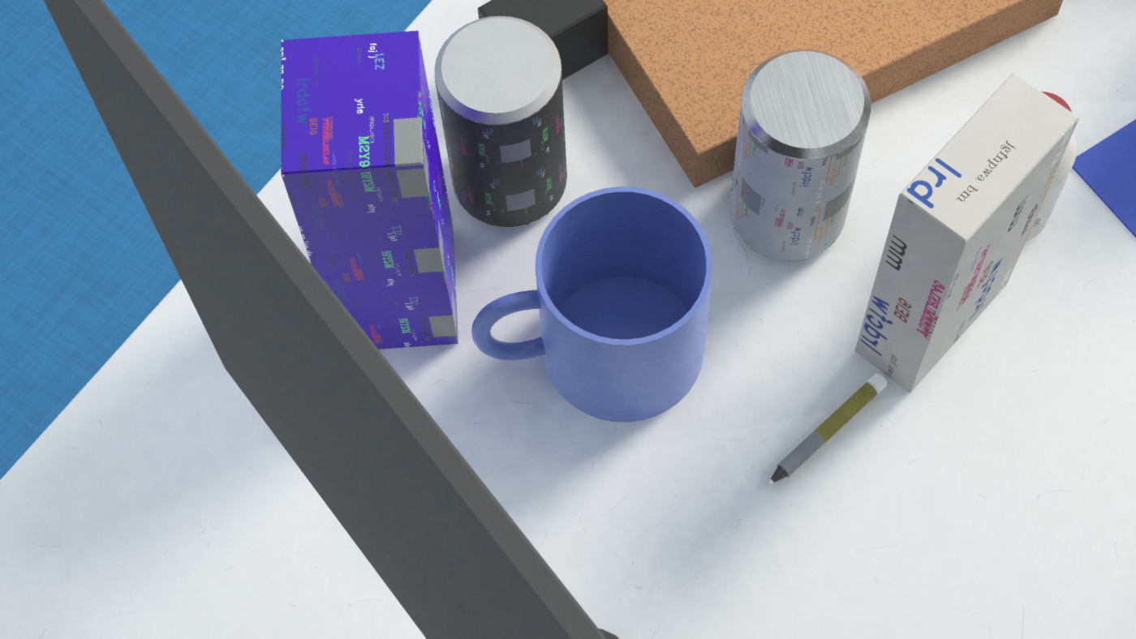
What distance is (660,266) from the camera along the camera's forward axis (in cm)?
100.3

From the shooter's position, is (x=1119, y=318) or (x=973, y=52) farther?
(x=973, y=52)

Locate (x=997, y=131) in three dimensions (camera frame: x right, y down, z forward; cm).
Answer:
(20.1, -8.8, 85.8)

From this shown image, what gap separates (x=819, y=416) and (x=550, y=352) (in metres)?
0.15

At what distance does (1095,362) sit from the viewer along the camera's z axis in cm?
100.2

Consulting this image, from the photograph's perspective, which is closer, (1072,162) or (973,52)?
(1072,162)

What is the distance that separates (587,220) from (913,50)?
229 mm

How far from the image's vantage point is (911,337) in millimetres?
946

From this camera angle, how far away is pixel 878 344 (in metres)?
0.98

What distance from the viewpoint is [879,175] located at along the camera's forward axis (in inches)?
41.53

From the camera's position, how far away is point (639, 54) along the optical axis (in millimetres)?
1047

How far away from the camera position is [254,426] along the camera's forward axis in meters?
1.00

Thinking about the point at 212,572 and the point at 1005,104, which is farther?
the point at 212,572

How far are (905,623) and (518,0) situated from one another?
0.41 meters

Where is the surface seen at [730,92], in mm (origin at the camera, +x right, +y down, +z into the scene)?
(92, -128, 1035)

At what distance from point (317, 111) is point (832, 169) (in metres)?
0.27

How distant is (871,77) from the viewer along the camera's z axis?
1.04 meters
